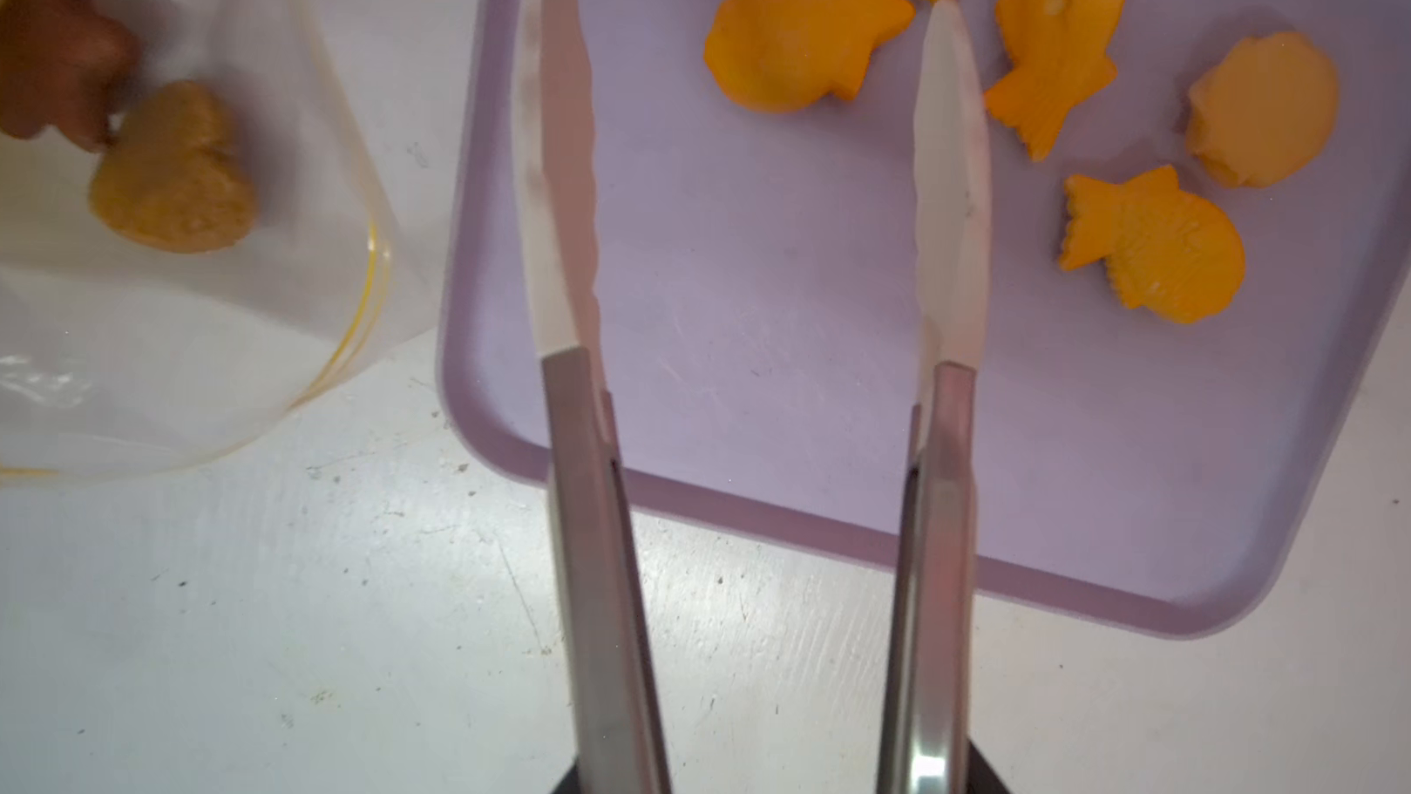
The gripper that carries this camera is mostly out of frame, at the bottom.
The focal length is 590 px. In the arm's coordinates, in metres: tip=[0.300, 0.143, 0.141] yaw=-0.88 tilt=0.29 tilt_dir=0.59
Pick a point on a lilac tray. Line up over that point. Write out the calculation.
Lilac tray: at (1156, 433)
Going straight down, the gripper lands at: (781, 510)
Offset right in the picture ≈ 0.142 m
Offset up in the picture ≈ 0.027 m
Picture right, in the arm's axes = (cos(yaw), sin(yaw)) = (cos(-0.88), sin(-0.88)) = (0.637, -0.771)
Picture up, in the arm's axes = (-sin(yaw), cos(yaw)) = (0.771, 0.637)
Move = offset right × picture right + offset up × picture up = 0.142 × (0.637, -0.771) + 0.027 × (0.771, 0.637) = (0.111, -0.092) m
Target = tip + move = (0.300, 0.143) + (0.111, -0.092) = (0.411, 0.051) m
Distance to move = √(0.111² + (-0.092)²) = 0.144 m
Lined up before the move (within 0.02 m)? 0.144 ≥ 0.02, so no
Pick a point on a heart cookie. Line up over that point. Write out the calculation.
Heart cookie: at (175, 197)
Going straight down, the gripper lands at: (781, 510)
Offset right in the picture ≈ -0.188 m
Offset up in the picture ≈ 0.100 m
Picture right, in the arm's axes = (cos(yaw), sin(yaw)) = (cos(-0.88), sin(-0.88)) = (0.637, -0.771)
Picture up, in the arm's axes = (-sin(yaw), cos(yaw)) = (0.771, 0.637)
Move = offset right × picture right + offset up × picture up = -0.188 × (0.637, -0.771) + 0.100 × (0.771, 0.637) = (-0.043, 0.209) m
Target = tip + move = (0.300, 0.143) + (-0.043, 0.209) = (0.257, 0.352) m
Distance to move = √((-0.043)² + 0.209²) = 0.213 m
Lined up before the move (within 0.02 m)? 0.213 ≥ 0.02, so no
